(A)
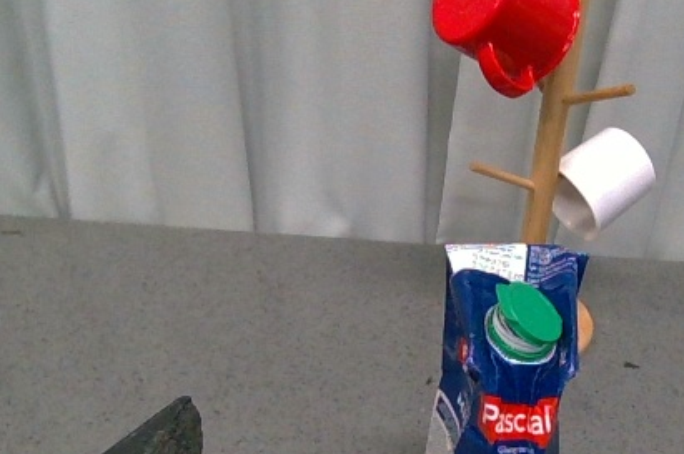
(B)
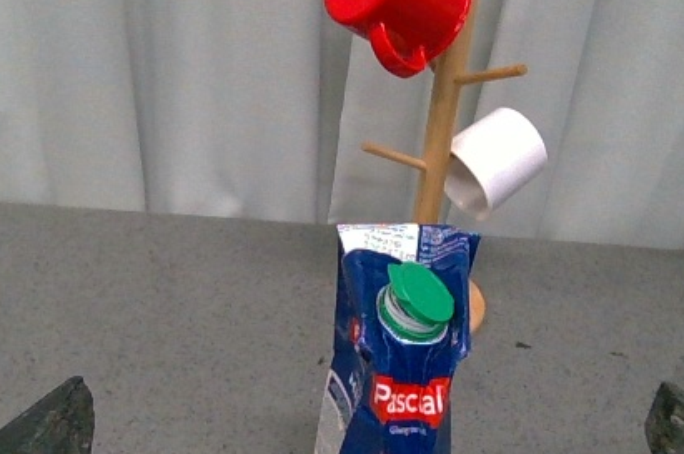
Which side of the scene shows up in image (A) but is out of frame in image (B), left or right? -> Left
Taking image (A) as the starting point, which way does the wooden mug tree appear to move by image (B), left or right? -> Left
